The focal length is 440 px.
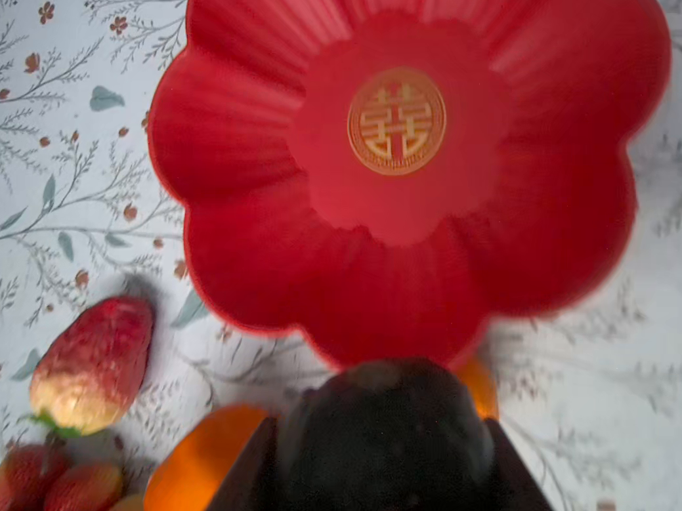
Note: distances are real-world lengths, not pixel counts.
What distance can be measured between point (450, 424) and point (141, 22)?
1.138 feet

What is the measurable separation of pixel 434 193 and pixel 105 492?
242mm

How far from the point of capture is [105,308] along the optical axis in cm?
28.3

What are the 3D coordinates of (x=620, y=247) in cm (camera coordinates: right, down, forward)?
(11.1, -0.3, 16.7)

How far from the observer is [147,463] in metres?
0.297

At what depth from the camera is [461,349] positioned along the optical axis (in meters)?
0.187

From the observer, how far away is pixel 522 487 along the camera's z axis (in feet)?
0.231

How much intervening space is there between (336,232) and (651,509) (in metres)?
0.196

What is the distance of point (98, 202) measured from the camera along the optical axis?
1.055 feet

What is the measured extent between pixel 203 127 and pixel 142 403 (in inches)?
6.52

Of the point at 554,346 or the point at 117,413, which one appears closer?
the point at 554,346

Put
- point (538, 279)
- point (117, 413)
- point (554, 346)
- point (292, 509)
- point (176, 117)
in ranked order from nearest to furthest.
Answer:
point (292, 509)
point (538, 279)
point (554, 346)
point (176, 117)
point (117, 413)

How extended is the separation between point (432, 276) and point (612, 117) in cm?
11.0

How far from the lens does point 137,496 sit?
0.916 ft

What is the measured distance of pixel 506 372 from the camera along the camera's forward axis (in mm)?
228

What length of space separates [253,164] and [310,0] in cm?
10.0

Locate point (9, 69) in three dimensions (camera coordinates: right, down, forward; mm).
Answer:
(-259, -140, 358)

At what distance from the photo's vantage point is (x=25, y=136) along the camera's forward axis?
0.348 meters

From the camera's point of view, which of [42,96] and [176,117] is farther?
[42,96]

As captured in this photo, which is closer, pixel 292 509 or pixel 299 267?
pixel 292 509

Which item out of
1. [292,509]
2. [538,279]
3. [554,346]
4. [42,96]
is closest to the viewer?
[292,509]

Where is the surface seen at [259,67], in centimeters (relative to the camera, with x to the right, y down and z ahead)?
(-4.9, -10.7, 26.1)

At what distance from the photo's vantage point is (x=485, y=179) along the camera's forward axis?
231 mm
